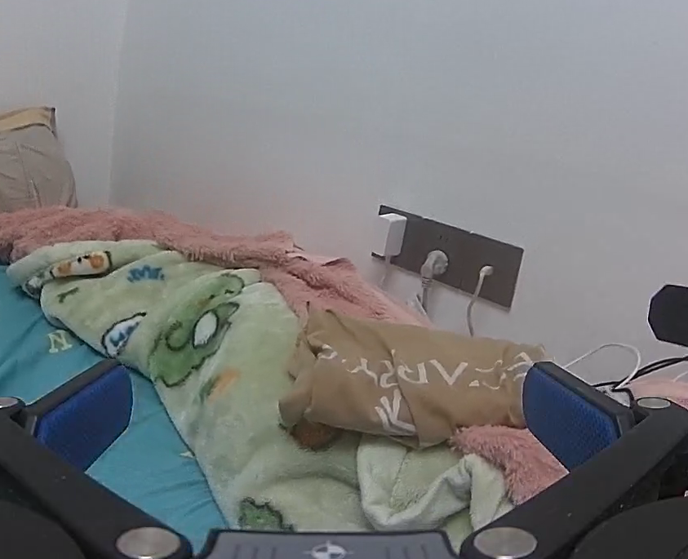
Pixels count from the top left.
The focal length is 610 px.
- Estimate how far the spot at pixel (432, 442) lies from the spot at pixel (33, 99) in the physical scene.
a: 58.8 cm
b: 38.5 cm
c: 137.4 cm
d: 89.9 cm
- c
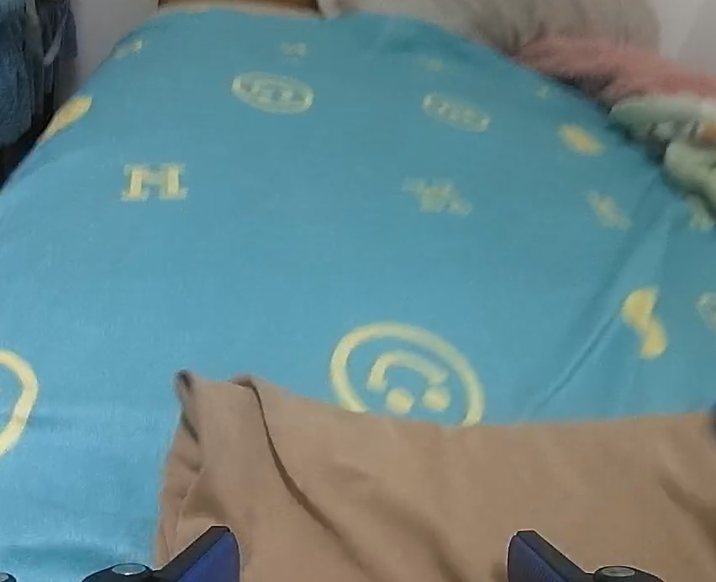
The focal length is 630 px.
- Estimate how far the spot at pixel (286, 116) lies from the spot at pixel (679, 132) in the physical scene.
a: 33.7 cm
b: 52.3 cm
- b
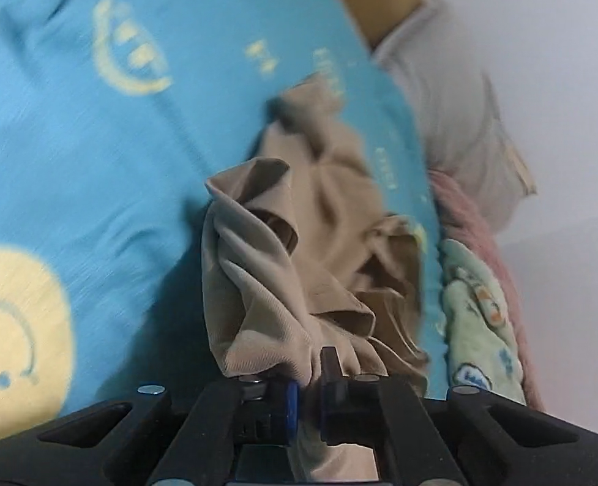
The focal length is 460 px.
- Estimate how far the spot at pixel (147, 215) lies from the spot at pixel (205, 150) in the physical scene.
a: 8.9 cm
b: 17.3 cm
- a
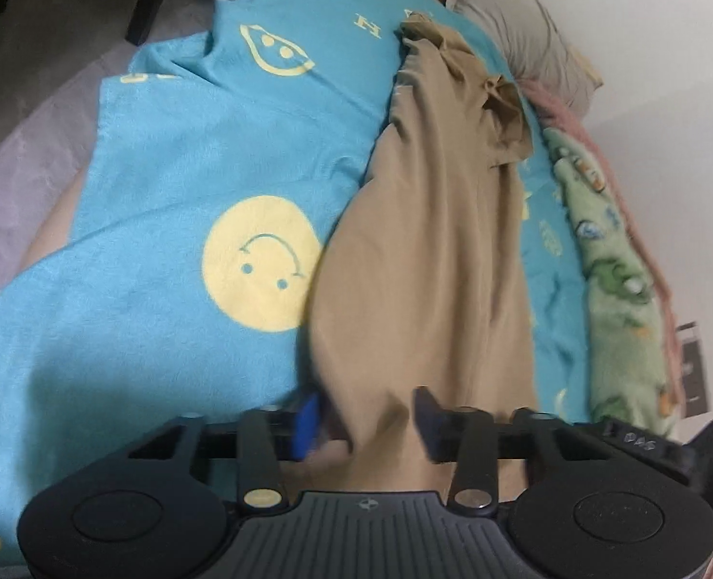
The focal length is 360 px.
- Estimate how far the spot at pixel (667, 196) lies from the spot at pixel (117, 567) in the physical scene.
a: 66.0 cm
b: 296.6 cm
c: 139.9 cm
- c
